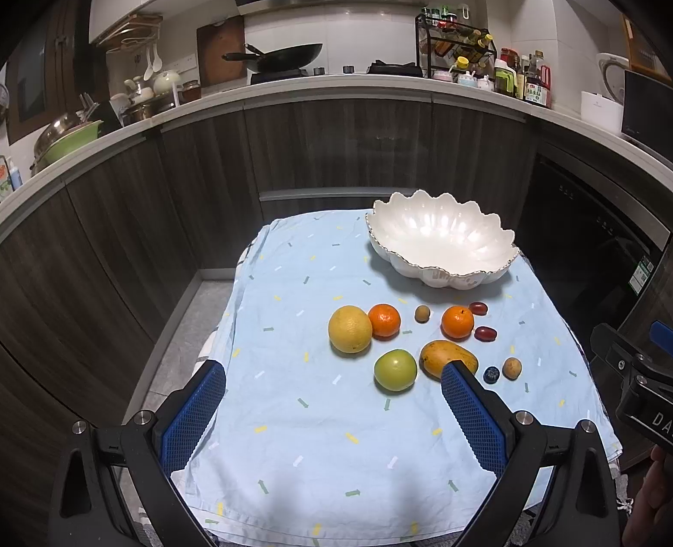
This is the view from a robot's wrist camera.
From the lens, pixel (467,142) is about 28.2 inches away.
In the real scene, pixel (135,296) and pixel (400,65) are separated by 48.9 inches, point to point.
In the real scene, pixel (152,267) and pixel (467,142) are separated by 45.8 inches, point to point.
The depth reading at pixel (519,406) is 9.3 inches.
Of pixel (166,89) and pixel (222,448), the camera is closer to pixel (222,448).
